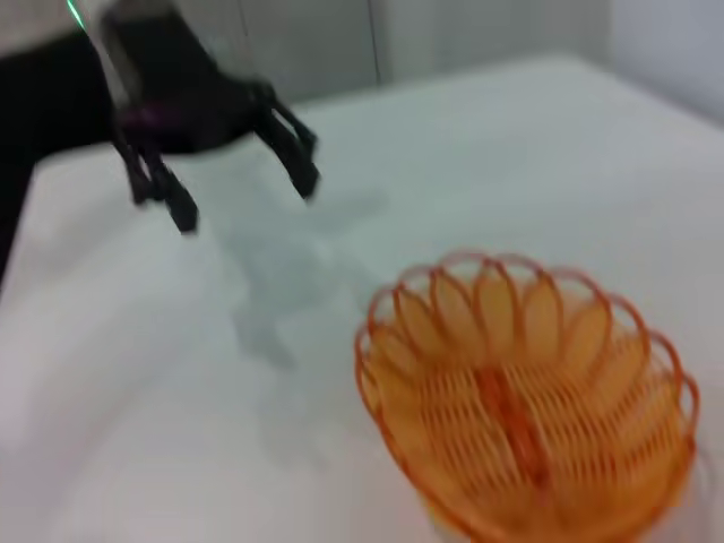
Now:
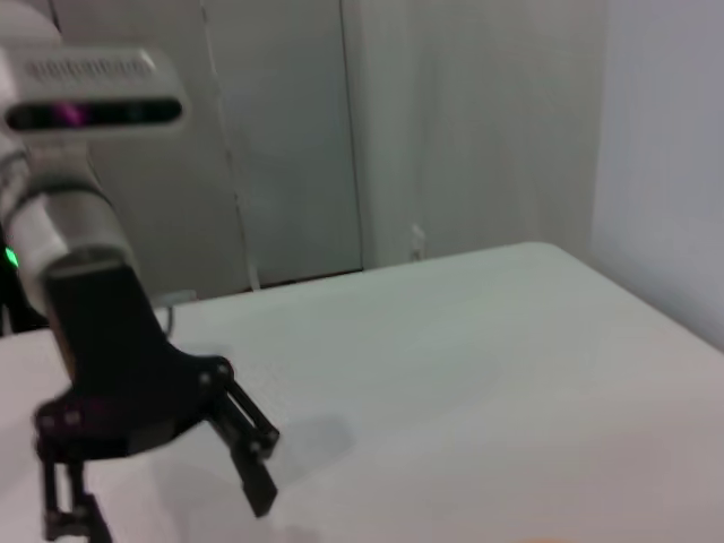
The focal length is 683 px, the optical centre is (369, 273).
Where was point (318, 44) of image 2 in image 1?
out of view
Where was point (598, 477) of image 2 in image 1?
[598, 222]
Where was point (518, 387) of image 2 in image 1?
[528, 163]
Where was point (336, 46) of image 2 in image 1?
out of view
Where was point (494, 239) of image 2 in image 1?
[511, 61]
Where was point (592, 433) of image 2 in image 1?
[595, 192]
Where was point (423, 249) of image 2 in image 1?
hidden
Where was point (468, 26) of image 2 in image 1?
out of view
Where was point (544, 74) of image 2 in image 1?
out of view
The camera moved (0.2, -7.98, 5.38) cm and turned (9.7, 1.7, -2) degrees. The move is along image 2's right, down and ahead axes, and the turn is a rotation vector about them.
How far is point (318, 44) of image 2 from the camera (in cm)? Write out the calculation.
Match in image 1: out of view, so can't triangulate
Depth ≈ 149.5 cm
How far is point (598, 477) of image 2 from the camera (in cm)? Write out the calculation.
Match in image 1: (598, 222)
Lens distortion: small
With the camera's turn undone = (598, 222) rotated by (-9.7, -1.7, 2) degrees = (576, 345)
Shift in y = 345 − 477 = -132 px
Pixels from centre = 345 − 273 = 72 px
Depth = (focal length × move down − pixels from centre × move ahead) / shift = (683 × (-7.98) − 72 × 5.38) / (-132) = (-5450.34 − 387.36) / (-132) = -5837.7 / (-132) = 44.2 cm
